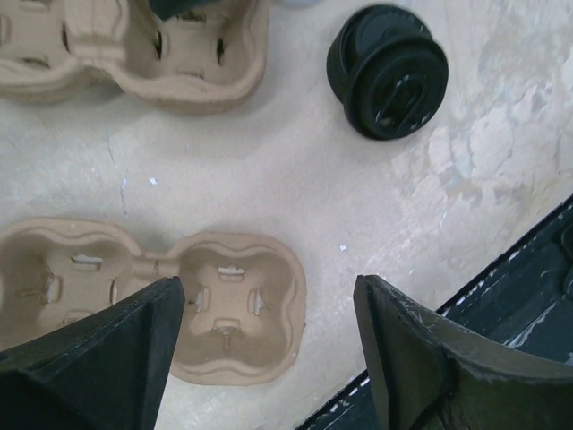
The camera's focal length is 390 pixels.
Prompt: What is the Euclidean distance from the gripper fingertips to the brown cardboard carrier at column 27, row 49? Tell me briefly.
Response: About 254 millimetres.

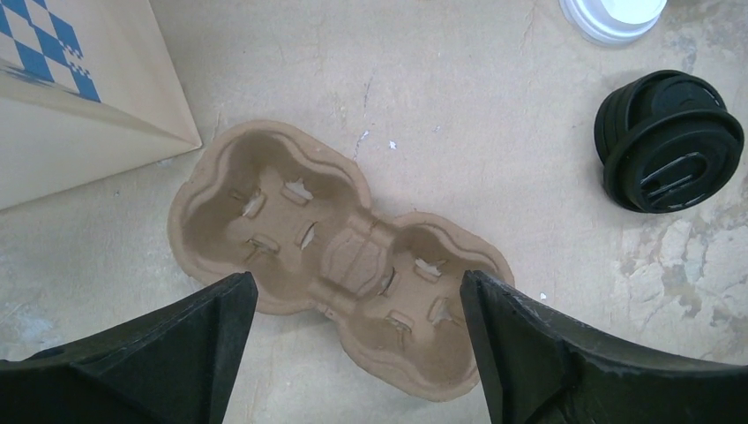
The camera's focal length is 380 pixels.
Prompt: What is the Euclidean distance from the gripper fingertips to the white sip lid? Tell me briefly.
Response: About 300 millimetres.

